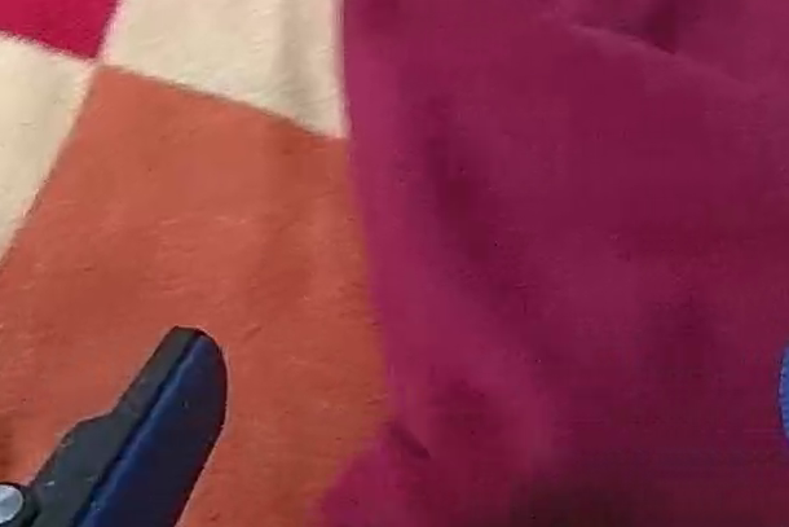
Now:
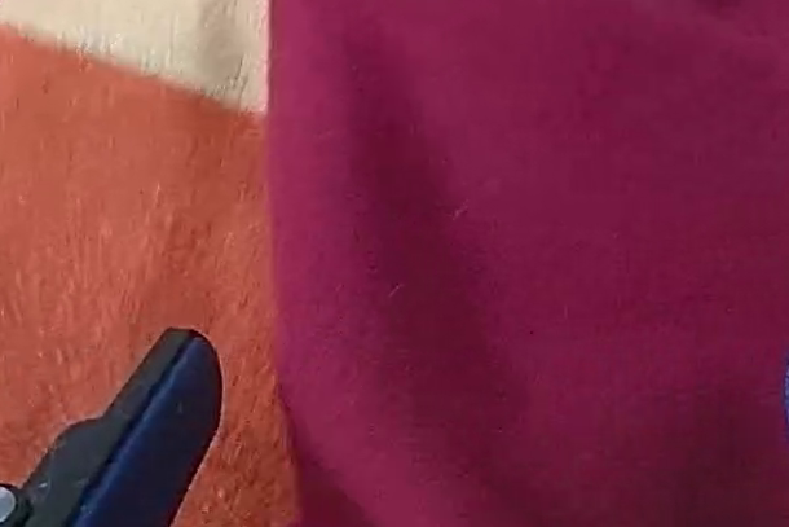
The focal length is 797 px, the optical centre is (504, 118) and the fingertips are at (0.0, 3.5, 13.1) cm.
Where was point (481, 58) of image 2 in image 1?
[500, 94]
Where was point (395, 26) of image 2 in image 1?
[434, 70]
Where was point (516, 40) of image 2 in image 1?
[523, 72]
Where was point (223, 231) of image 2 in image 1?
[311, 220]
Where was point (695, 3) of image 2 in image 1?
[654, 47]
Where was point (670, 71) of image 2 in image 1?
[633, 92]
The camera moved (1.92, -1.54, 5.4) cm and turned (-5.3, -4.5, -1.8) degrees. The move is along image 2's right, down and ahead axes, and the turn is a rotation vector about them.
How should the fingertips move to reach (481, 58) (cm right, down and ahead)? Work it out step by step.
In image 1: (500, 94)
Lens distortion: small
Corrected for the turn = (500, 94) rotated by (5.3, 4.5, 1.8) degrees = (565, 20)
Disparity in x = 565 − 481 = 84 px
Pixels from centre = 565 − 504 = 61 px
Depth = (focal length × move right − pixels from centre × move ahead) / disparity = (797 × 1.92 − 61 × 5.4) / 84 = (1530.24 − 329.4) / 84 = 1200.84 / 84 = 14.3 cm
Right of the camera = (x − centre x) × depth / focal length = (481 − 504) × 14.3 / 797 = -0.4 cm
Down from the camera = (y − centre y) × depth / focal length = (58 − 118) × 14.3 / 797 = -1.1 cm
Offset = (right, down, depth) − fingertips = (-0.4, -1.1, 14.3) − (0.0, 3.5, 13.1) = (-0.4, -4.6, 1.2) cm
Would closing now pinch that exact spot? no
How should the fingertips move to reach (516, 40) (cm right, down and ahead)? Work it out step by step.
In image 1: (523, 72)
Lens distortion: small
Corrected for the turn = (523, 72) rotated by (5.3, 4.5, 1.8) degrees = (589, -1)
Disparity in x = 589 − 516 = 73 px
Pixels from centre = 589 − 504 = 85 px
Depth = (focal length × move right − pixels from centre × move ahead) / disparity = (797 × 1.92 − 85 × 5.4) / 73 = (1530.24 − 459) / 73 = 1071.24 / 73 = 14.7 cm
Right of the camera = (x − centre x) × depth / focal length = (516 − 504) × 14.7 / 797 = 0.2 cm
Down from the camera = (y − centre y) × depth / focal length = (40 − 118) × 14.7 / 797 = -1.4 cm
Offset = (right, down, depth) − fingertips = (0.2, -1.4, 14.7) − (0.0, 3.5, 13.1) = (0.2, -4.9, 1.6) cm
Would closing now pinch that exact spot? no
